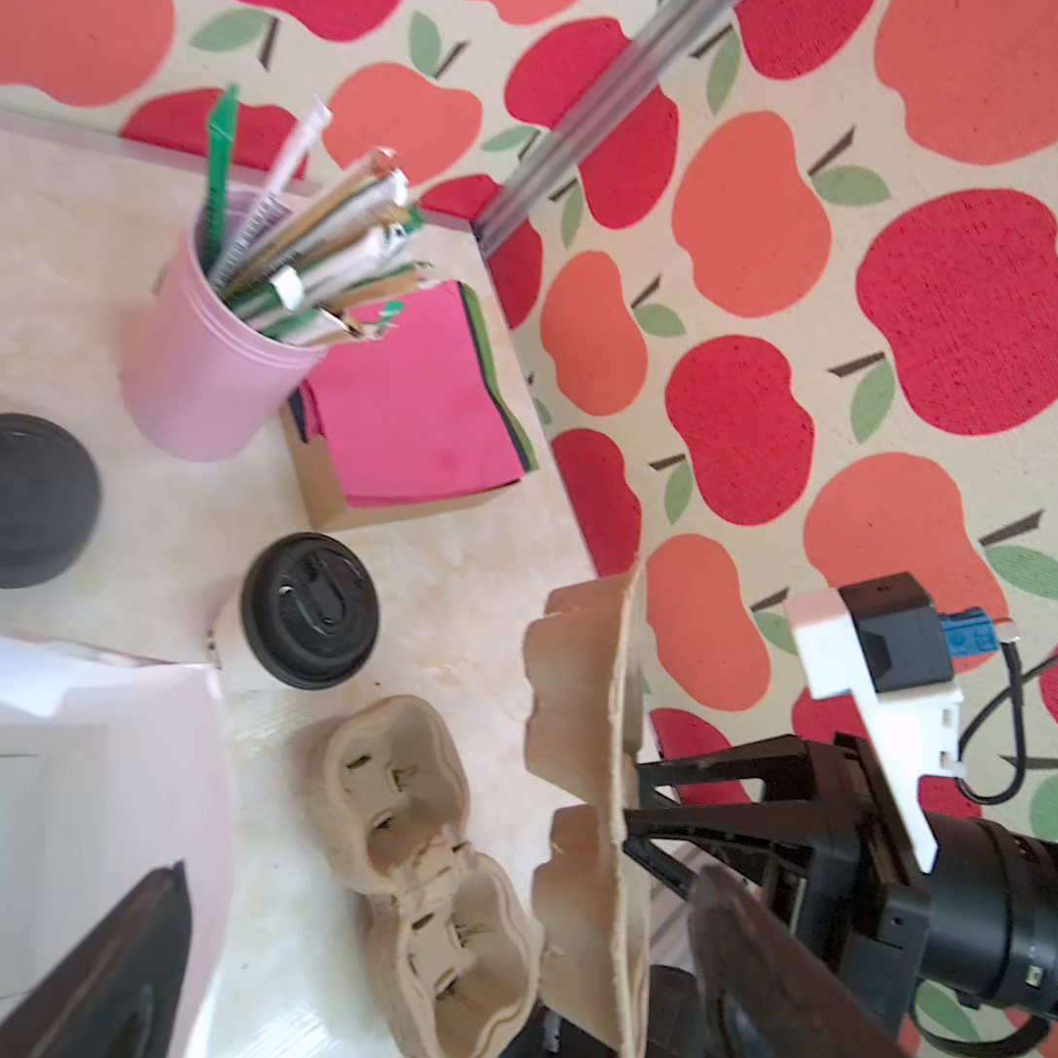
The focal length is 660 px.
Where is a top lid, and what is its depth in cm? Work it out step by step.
Location: (312, 613)
Edge pixels: (276, 543), (344, 680)
Size in pixels = sqrt((344 - 276)^2 + (680 - 543)^2) = 153 px
Physical size ≈ 8.5 cm
Distance = focal length * physical size / size in pixels = 660 * 8.5 / 153 = 36.7 cm
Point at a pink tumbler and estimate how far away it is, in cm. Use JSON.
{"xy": [208, 376], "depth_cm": 41.0}
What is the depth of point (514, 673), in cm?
62.5
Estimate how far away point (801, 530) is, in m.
0.645
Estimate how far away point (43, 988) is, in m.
0.071
